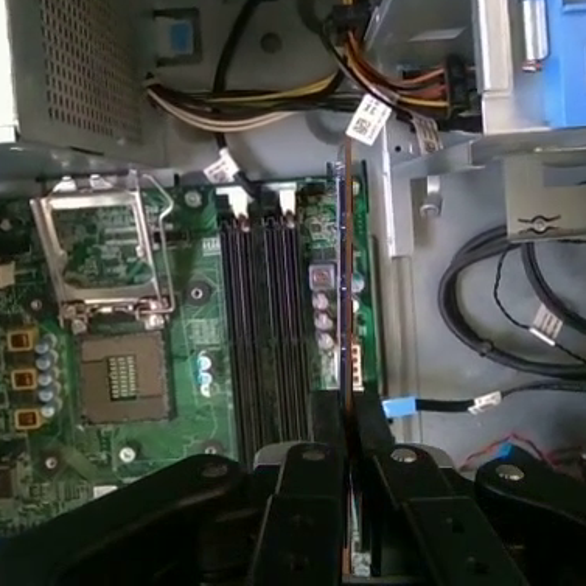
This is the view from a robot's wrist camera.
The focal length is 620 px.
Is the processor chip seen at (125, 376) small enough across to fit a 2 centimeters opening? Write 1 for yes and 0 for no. 0
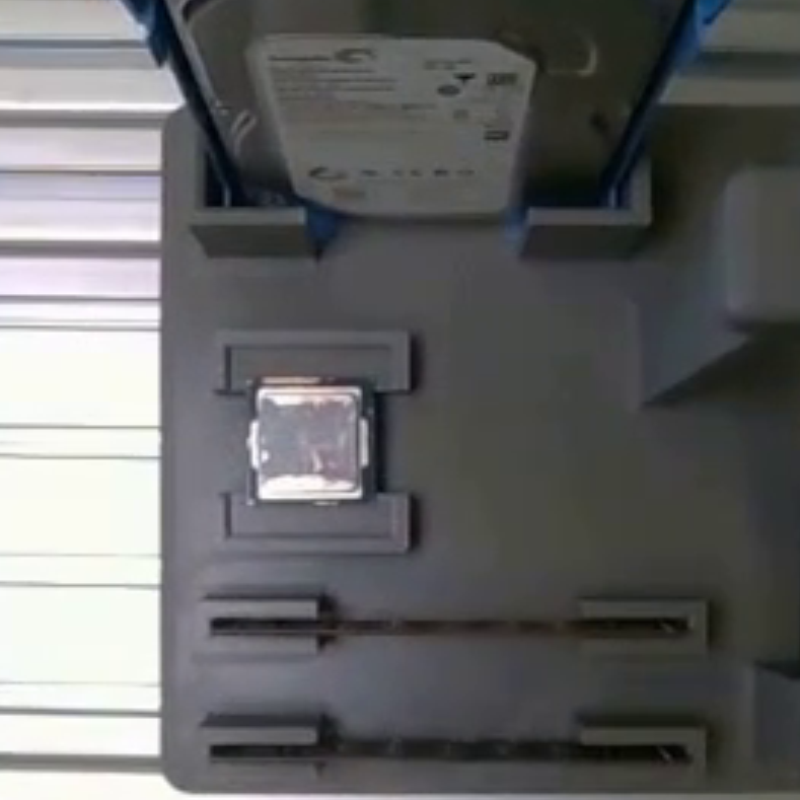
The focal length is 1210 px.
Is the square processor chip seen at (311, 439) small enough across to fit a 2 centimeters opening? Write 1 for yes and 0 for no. 0
